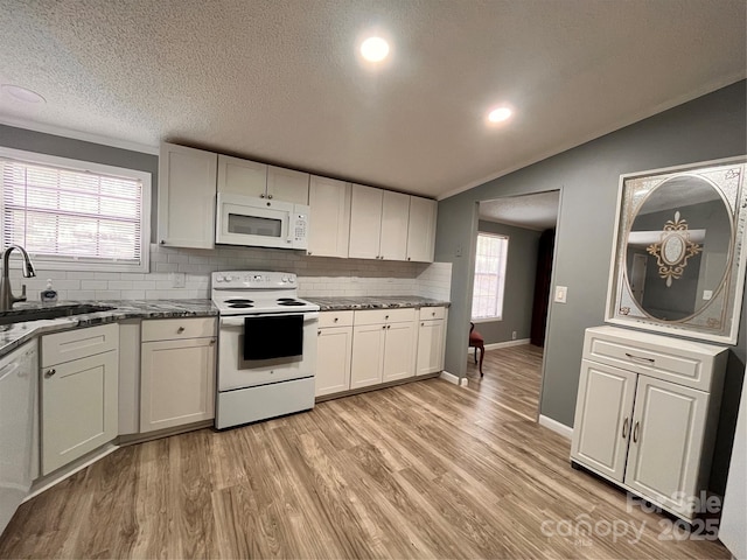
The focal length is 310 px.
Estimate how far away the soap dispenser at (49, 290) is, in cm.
225.2
